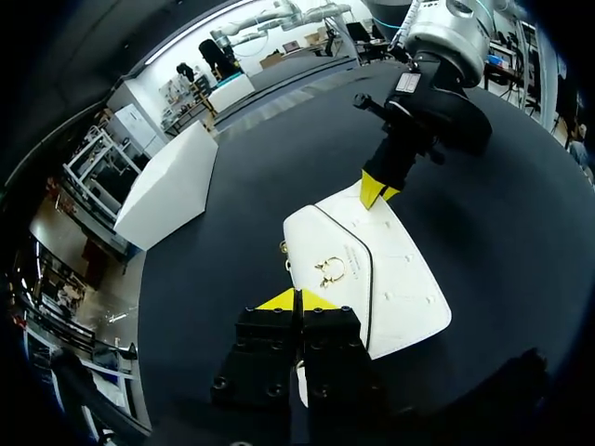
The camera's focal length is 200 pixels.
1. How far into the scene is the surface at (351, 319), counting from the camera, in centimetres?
Looks like 7.8 centimetres.
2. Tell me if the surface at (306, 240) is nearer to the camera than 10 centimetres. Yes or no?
no
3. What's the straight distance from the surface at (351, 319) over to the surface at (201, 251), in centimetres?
Somewhere around 38.8 centimetres.
